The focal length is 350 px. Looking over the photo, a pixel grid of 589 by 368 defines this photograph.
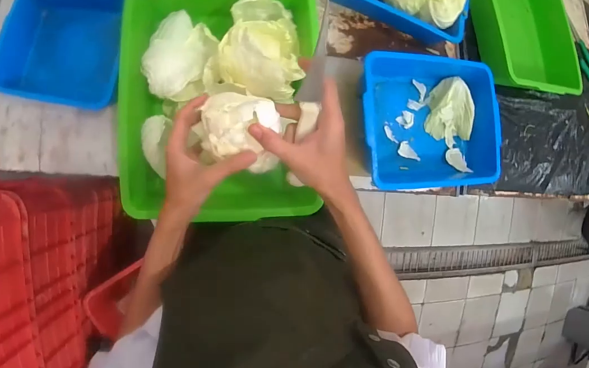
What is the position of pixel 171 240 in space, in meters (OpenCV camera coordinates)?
(-0.151, 0.071, 0.407)

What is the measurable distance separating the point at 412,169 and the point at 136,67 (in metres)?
0.56

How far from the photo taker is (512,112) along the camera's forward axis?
2.421 feet

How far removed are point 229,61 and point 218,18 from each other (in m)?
0.17

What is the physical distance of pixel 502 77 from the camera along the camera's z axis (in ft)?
2.06

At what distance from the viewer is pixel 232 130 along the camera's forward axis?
15.23 inches

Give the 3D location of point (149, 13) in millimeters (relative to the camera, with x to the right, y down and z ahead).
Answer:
(-231, -285, 482)

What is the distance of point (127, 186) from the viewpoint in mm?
483

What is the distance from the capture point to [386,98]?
0.66 metres

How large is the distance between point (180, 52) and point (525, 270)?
2.28 meters

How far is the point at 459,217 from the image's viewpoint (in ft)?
5.68

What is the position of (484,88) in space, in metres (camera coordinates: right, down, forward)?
(0.402, -0.193, 0.621)

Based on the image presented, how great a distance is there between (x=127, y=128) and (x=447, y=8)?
2.056 ft

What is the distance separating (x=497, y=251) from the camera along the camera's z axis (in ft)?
5.90

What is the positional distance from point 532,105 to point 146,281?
0.97 metres

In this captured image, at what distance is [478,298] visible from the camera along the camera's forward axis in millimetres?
1762

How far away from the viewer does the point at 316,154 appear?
385 mm

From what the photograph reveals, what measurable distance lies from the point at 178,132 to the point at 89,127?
0.972 feet
